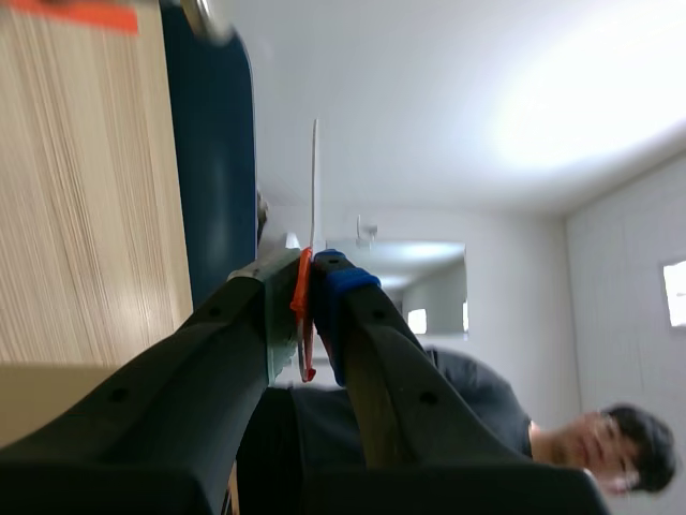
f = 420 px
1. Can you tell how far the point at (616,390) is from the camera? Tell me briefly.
That's 222.2 centimetres.
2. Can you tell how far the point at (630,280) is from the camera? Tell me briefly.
That's 216.0 centimetres.
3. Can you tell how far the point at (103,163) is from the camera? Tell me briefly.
That's 32.6 centimetres.
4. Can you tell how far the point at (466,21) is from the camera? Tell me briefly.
That's 119.3 centimetres.
